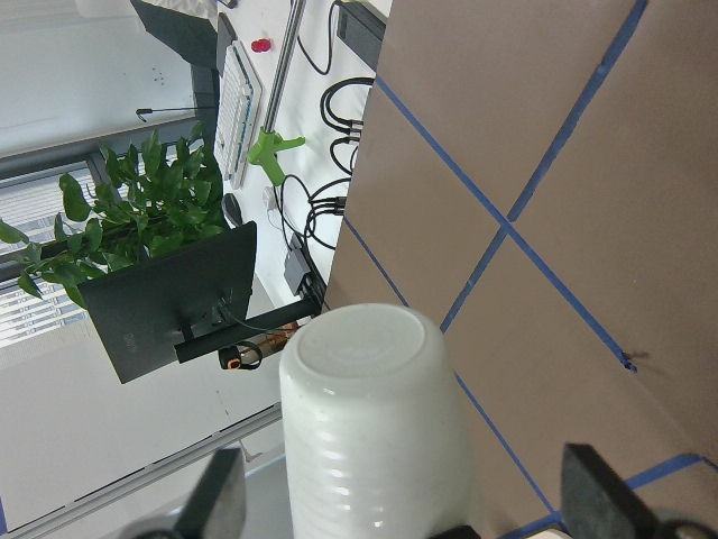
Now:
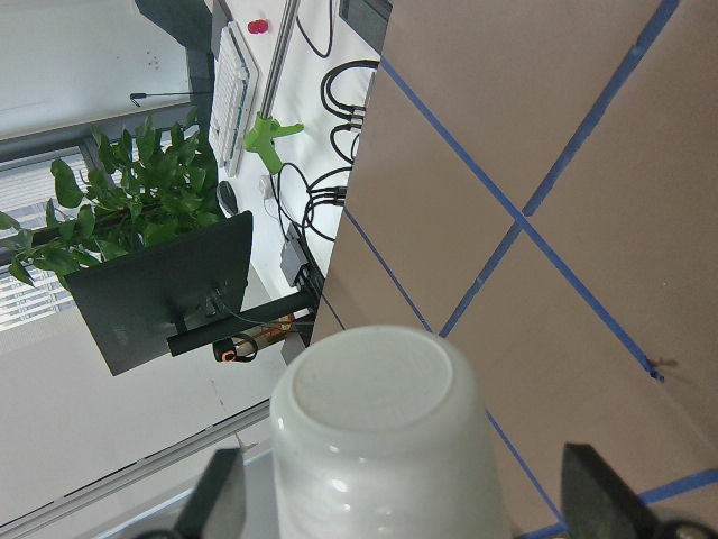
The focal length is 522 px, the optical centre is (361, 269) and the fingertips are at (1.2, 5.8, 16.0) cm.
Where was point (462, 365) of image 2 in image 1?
[433, 330]
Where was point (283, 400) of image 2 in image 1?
[290, 358]
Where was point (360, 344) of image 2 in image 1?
[351, 317]
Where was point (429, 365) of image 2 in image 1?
[406, 330]
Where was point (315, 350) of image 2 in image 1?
[315, 323]
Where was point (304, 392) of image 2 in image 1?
[306, 352]
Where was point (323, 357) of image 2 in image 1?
[321, 328]
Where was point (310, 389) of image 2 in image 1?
[311, 350]
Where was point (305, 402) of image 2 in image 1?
[307, 359]
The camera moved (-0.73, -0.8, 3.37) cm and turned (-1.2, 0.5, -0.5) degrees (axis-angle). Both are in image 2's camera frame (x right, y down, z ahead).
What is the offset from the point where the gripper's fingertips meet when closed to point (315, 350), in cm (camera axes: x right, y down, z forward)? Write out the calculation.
Match in image 1: (315, 323)
Lens distortion: small
Without the rotation = (315, 323) rotated by (1.2, -0.5, 0.5) degrees = (310, 312)
Parallax in y = 312 - 350 = -38 px
Pixels from centre = 312 - 269 = 43 px
Depth = (focal length · move down - pixels from centre · move ahead) / parallax = (522 · (-0.8) - 43 · 3.37) / (-38) = (-417.6 - 144.91) / (-38) = -562.51 / (-38) = 14.8 cm
Right of the camera = (x - centre x) · depth / focal length = (315 - 361) · 14.8 / 522 = -1.3 cm
Down from the camera = (y - centre y) · depth / focal length = (350 - 269) · 14.8 / 522 = 2.3 cm
From the fingertips = (right, down, depth) - fingertips = (-1.3, 2.3, 14.8) - (1.2, 5.8, 16.0) = (-2.5, -3.5, -1.2) cm
Would the fingertips close on that exact spot? no
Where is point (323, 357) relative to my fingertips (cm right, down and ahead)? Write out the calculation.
Match in image 1: (321, 328)
Lens distortion: small
Without the rotation = (321, 328) rotated by (1.2, -0.5, 0.5) degrees = (316, 317)
Parallax in y = 317 - 357 = -40 px
Pixels from centre = 317 - 269 = 48 px
Depth = (focal length · move down - pixels from centre · move ahead) / parallax = (522 · (-0.8) - 48 · 3.37) / (-40) = (-417.6 - 161.76) / (-40) = -579.36 / (-40) = 14.5 cm
Right of the camera = (x - centre x) · depth / focal length = (323 - 361) · 14.5 / 522 = -1.1 cm
Down from the camera = (y - centre y) · depth / focal length = (357 - 269) · 14.5 / 522 = 2.4 cm
From the fingertips = (right, down, depth) - fingertips = (-1.1, 2.4, 14.5) - (1.2, 5.8, 16.0) = (-2.3, -3.4, -1.5) cm
Would the fingertips close on that exact spot? no
